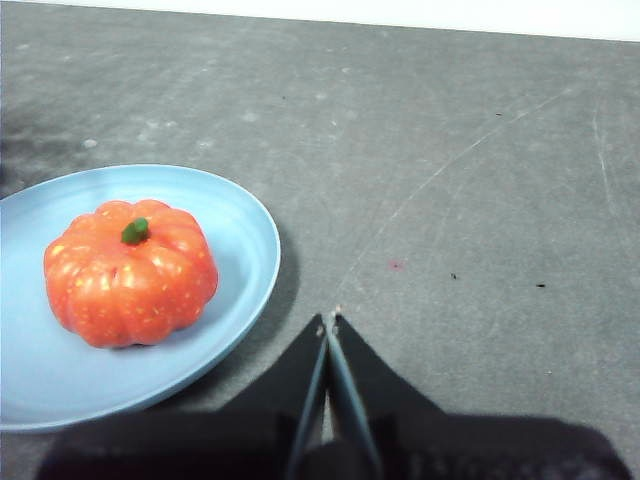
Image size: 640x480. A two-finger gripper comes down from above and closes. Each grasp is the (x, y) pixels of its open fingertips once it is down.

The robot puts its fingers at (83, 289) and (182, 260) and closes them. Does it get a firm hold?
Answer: No

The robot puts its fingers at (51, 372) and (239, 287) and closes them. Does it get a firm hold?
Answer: No

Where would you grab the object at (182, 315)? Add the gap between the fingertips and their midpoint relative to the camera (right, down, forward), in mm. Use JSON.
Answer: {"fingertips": [[37, 307], [218, 245]], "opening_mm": 90, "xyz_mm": [-100, 19, 234]}

